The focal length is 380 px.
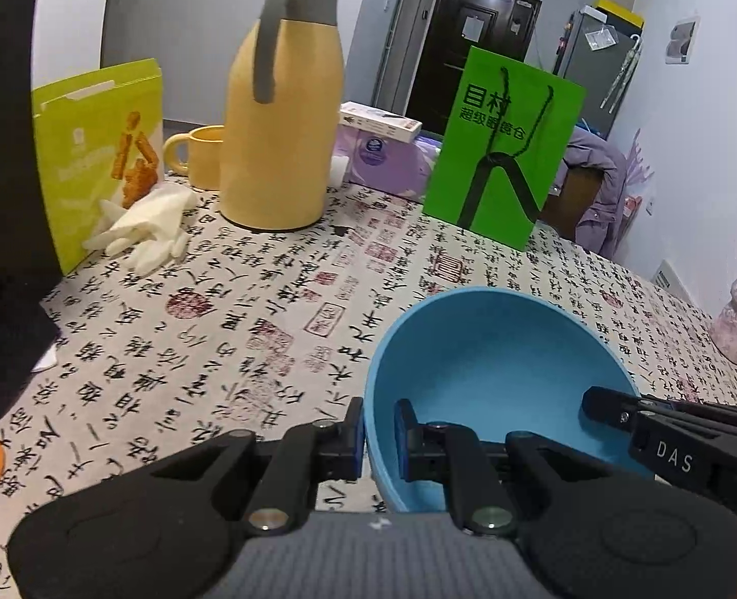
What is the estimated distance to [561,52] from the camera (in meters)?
2.27

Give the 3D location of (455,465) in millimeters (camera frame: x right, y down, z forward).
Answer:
(19, 37, 78)

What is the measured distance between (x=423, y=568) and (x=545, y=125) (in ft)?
1.78

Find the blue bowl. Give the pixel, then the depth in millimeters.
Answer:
[491,367], 205 millimeters

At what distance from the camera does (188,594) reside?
0.04m

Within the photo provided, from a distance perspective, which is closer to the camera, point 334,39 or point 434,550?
point 434,550

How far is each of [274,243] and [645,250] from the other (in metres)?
1.82

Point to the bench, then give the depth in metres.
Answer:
(281, 331), 0.325 metres

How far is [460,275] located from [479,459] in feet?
1.28

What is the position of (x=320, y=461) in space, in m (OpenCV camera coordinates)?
(-0.013, 0.042, 0.093)

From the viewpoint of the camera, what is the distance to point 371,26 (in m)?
2.41

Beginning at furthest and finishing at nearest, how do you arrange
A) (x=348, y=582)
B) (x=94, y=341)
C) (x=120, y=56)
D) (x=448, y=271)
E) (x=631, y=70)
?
1. (x=120, y=56)
2. (x=631, y=70)
3. (x=448, y=271)
4. (x=94, y=341)
5. (x=348, y=582)

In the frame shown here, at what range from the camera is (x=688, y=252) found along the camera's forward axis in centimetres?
113.9

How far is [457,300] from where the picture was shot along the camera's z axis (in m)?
0.19

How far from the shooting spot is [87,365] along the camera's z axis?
0.803 feet

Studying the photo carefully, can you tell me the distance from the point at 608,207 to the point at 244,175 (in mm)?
1072

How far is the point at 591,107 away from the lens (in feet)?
7.57

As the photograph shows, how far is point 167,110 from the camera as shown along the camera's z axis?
2.85m

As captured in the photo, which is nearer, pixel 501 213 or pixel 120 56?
pixel 501 213
